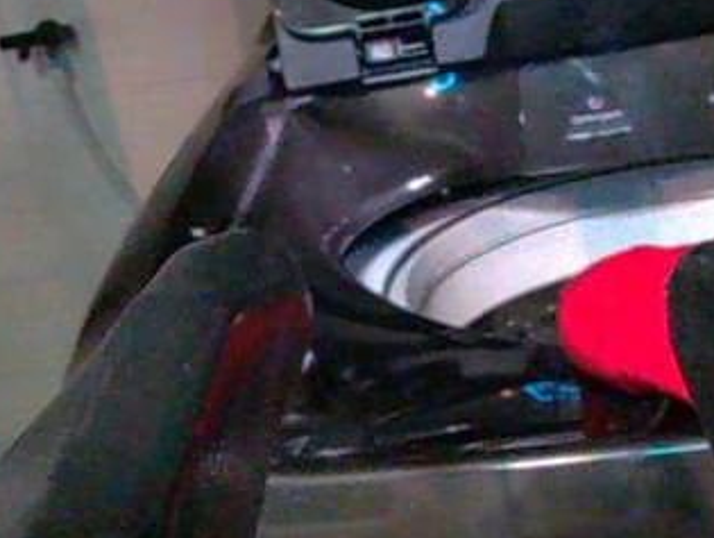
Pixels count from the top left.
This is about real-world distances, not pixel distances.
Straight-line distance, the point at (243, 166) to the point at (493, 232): 20.2 centimeters.
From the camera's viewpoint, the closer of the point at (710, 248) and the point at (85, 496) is the point at (85, 496).
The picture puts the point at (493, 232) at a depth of 58.6 centimeters.
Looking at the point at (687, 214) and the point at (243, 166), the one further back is the point at (687, 214).
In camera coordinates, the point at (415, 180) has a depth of 55.1 centimeters.
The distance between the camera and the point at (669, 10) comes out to 54.1 centimeters.
